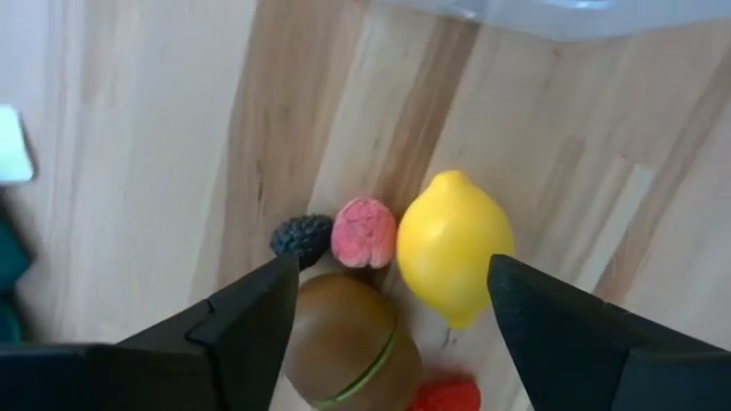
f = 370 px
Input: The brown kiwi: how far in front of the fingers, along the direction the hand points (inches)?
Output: 0.6
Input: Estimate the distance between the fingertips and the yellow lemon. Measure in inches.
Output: 1.1
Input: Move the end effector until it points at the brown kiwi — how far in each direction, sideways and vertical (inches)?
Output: 0.7 to the left and 1.5 down
